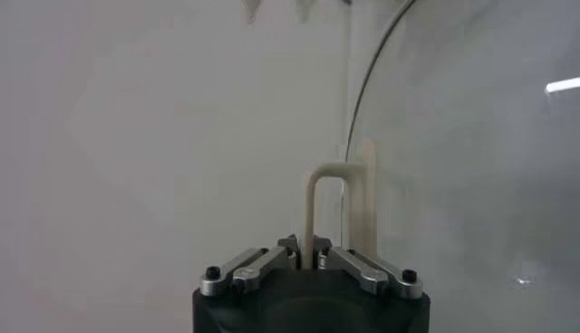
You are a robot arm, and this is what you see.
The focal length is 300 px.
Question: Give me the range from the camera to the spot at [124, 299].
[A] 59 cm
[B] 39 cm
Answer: [A] 59 cm

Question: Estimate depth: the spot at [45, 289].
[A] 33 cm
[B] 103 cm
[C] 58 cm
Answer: [C] 58 cm

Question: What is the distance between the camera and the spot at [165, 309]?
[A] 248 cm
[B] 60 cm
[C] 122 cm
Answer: [B] 60 cm

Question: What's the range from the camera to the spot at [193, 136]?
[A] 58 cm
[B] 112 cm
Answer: [A] 58 cm

